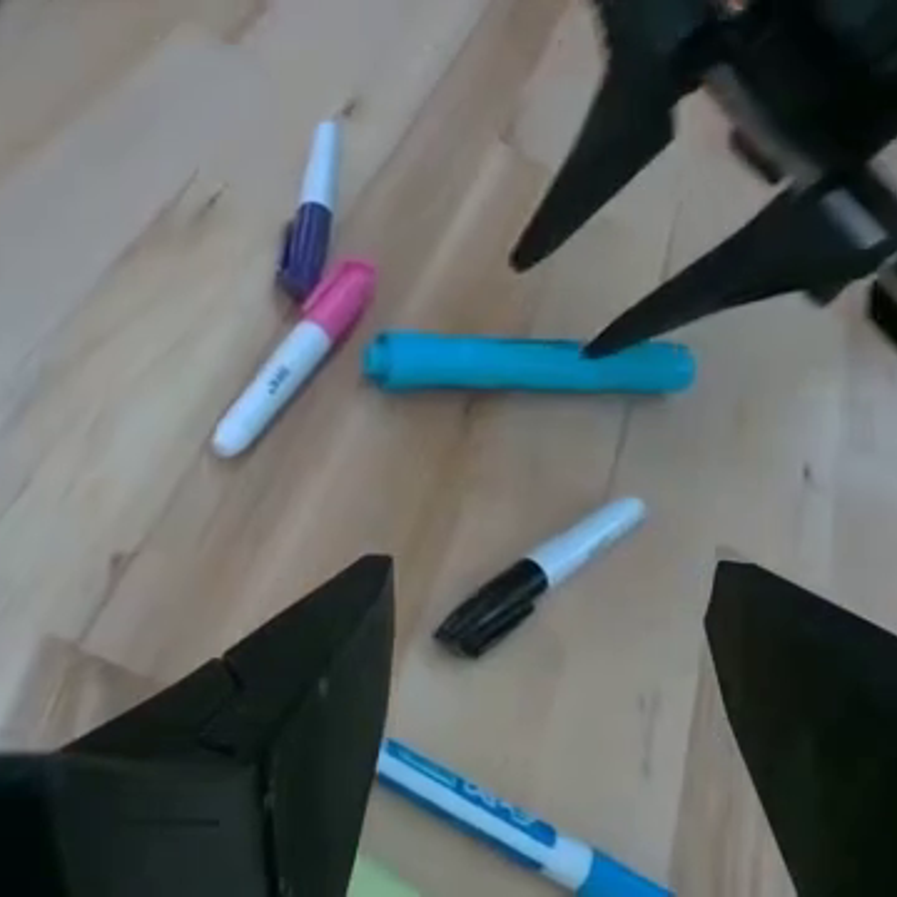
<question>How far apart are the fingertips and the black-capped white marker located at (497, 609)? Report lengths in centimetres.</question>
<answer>around 11.9 cm</answer>
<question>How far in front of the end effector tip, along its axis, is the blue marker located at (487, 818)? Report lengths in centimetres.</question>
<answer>around 5.9 cm</answer>
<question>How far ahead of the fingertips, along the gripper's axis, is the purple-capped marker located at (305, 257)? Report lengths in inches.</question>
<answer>around 7.0 in</answer>
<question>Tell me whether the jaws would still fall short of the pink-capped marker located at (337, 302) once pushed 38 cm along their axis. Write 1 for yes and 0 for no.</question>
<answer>0</answer>
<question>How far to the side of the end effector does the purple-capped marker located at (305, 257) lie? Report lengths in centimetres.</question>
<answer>7.0 cm to the left</answer>
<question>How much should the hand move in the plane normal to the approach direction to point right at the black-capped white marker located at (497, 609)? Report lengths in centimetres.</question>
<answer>0.7 cm to the left, 6.2 cm down</answer>
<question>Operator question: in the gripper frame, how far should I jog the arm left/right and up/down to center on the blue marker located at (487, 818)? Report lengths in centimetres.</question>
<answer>1.0 cm to the left, 9.6 cm down</answer>
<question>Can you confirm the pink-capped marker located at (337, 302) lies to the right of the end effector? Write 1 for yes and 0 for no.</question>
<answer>0</answer>
